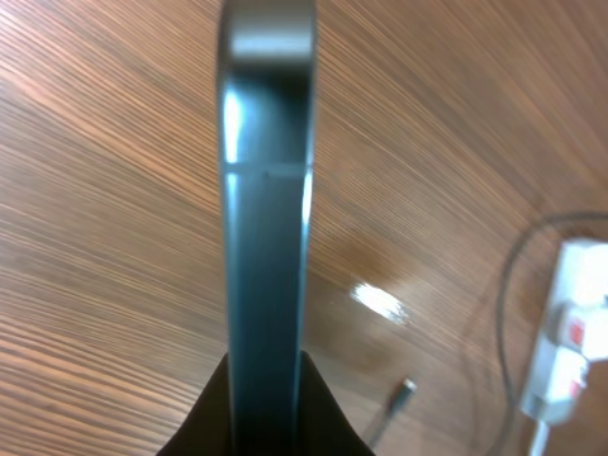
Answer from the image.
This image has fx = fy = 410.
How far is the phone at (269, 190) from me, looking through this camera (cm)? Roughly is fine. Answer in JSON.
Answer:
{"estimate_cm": 5}
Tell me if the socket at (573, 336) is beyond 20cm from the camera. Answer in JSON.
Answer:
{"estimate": true}
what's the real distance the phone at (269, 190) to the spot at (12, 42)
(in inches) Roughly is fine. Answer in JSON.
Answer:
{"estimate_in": 9}
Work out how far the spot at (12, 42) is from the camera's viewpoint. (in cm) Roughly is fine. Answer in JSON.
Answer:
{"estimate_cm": 21}
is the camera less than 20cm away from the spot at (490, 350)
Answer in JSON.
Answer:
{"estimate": false}
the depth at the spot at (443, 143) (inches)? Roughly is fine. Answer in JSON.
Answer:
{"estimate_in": 14}
